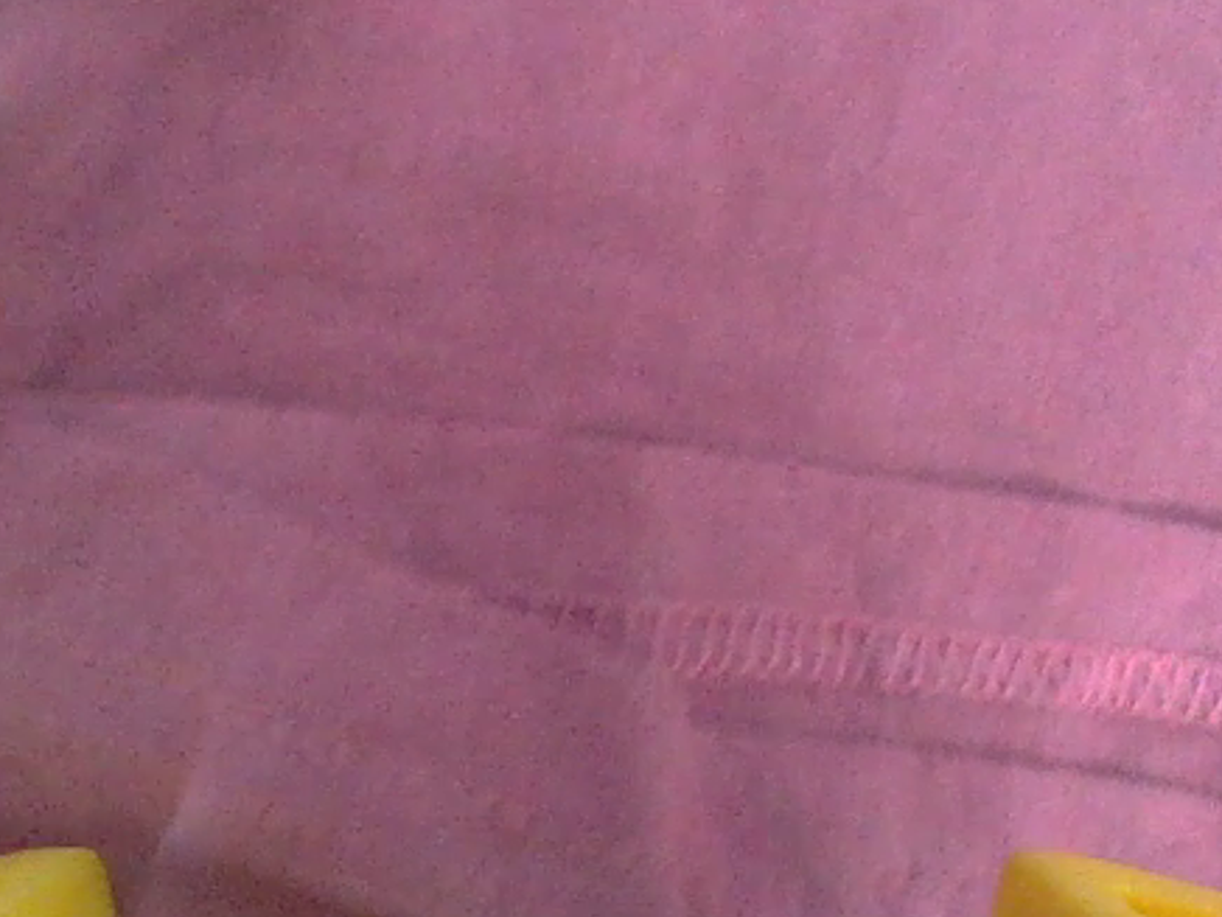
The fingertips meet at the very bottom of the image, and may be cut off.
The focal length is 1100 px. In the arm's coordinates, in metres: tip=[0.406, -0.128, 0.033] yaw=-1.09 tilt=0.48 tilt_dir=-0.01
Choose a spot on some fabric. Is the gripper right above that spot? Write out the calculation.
Fabric: pixel (556, 413)
Going straight down, the gripper lands at: (520, 866)
Error right in the image: about 0.003 m
Error up in the image: about 0.043 m
Image right, in the arm's axes = (cos(yaw), sin(yaw)) = (cos(-1.09), sin(-1.09)) = (0.462, -0.887)
Image up, in the arm's axes = (-sin(yaw), cos(yaw)) = (0.887, 0.462)
Move = error right * image right + error up * image up = 0.003 * (0.462, -0.887) + 0.043 * (0.887, 0.462) = (0.040, 0.017) m
Goal = tip + move = (0.406, -0.128) + (0.040, 0.017) = (0.446, -0.111) m
Length of the move = sqrt(0.040^2 + 0.017^2) = 0.043 m
Lined up (within 0.02 m)? 0.043 >= 0.02, so no
